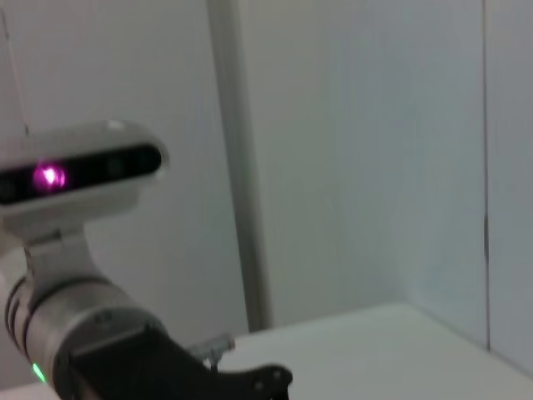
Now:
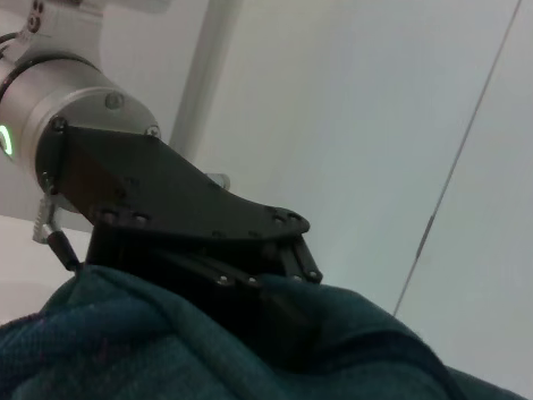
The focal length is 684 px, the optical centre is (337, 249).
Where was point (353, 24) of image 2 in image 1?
[348, 50]
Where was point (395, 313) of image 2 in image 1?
[488, 316]
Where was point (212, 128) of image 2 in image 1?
[268, 180]
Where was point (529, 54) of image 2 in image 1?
[514, 36]
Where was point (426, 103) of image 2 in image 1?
[440, 108]
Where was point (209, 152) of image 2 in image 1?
[274, 203]
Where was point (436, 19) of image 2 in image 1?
[418, 25]
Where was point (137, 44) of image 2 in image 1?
[176, 133]
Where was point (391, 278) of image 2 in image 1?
[472, 283]
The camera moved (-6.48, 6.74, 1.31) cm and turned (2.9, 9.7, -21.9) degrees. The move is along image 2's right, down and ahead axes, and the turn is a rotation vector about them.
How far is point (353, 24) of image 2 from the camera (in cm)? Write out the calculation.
In image 1: (348, 50)
Lens distortion: small
Corrected for the turn = (348, 50) rotated by (-2.9, -9.7, 21.9) degrees = (302, 82)
Parallax in y = 82 - 24 = 58 px
Pixels from centre = 82 - 249 = -167 px
Depth = (focal length * move down - pixels from centre * move ahead) / parallax = (684 * 6.74 - (-167) * 1.31) / 58 = (4610.16 - (-218.77)) / 58 = 4828.93 / 58 = 83.3 cm
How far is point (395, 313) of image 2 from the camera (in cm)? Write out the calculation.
In image 1: (488, 316)
Lens distortion: small
Corrected for the turn = (488, 316) rotated by (-2.9, -9.7, 21.9) degrees = (332, 378)
Parallax in y = 378 - 313 = 65 px
Pixels from centre = 378 - 249 = 129 px
Depth = (focal length * move down - pixels from centre * move ahead) / parallax = (684 * 6.74 - 129 * 1.31) / 65 = (4610.16 - 168.99) / 65 = 4441.17 / 65 = 68.3 cm
